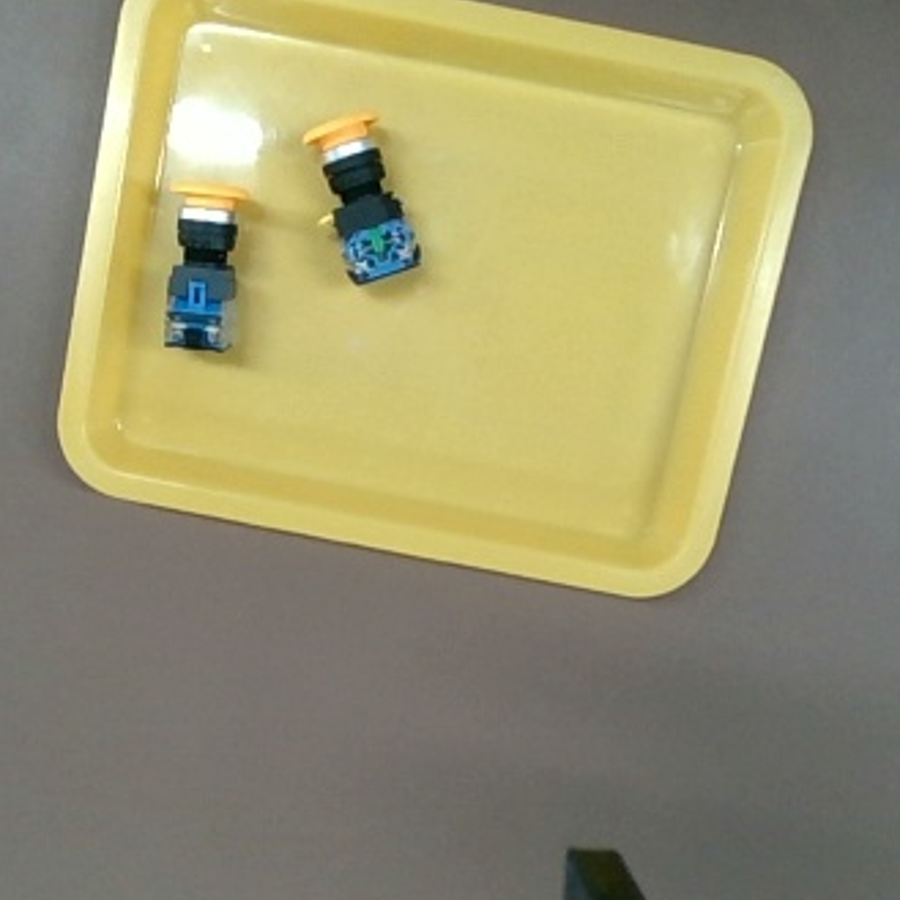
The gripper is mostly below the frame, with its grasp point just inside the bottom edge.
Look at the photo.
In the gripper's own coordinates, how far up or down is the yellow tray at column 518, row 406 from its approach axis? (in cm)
Up by 5.6 centimeters.
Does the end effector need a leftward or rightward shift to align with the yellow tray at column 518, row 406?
Right.
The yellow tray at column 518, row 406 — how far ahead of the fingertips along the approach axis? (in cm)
About 39.1 centimeters.
